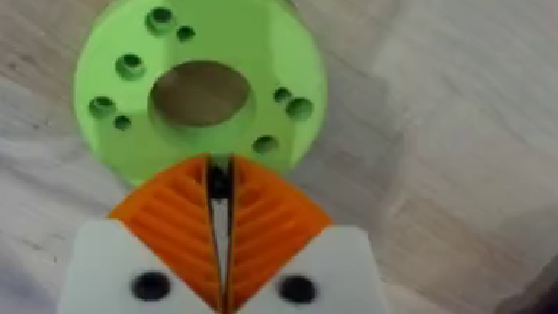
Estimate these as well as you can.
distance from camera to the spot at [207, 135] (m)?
0.197 m or so.
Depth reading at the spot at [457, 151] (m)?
It's about 0.238 m away.
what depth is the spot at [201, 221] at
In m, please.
Somewhere near 0.169 m.
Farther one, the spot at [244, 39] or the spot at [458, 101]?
Probably the spot at [458, 101].
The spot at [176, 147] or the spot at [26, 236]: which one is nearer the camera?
It looks like the spot at [176, 147] is nearer.
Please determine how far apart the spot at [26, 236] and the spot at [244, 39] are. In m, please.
It comes to 0.140 m.
